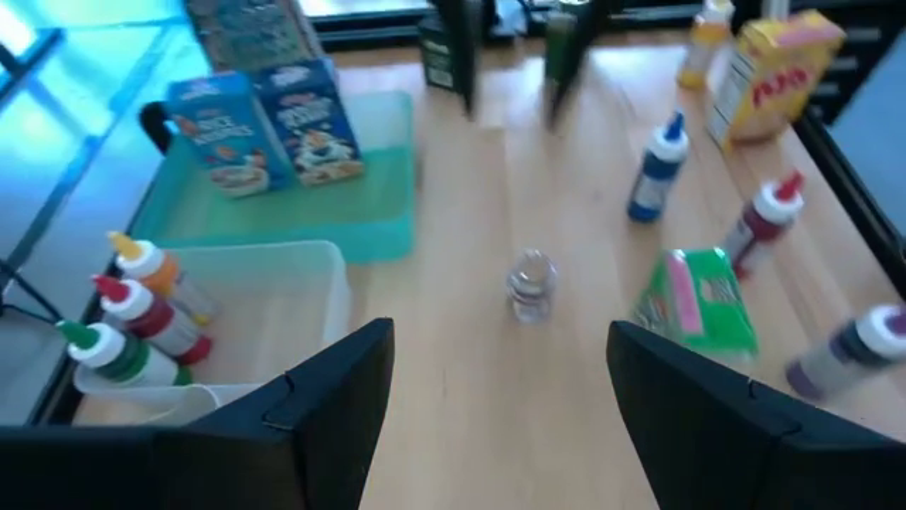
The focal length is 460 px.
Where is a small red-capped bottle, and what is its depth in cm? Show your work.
Pixel: (772, 210)
Edges: (745, 206), (781, 235)
Span in pixels = sqrt((781 - 745)^2 + (235 - 206)^2) = 46 px
Physical span: about 3.5 cm
Distance = focal length * physical span / span in pixels = 460 * 3.5 / 46 = 35.0 cm
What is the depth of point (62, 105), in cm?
212.9
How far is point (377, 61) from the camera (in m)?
0.654
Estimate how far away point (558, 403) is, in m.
0.362
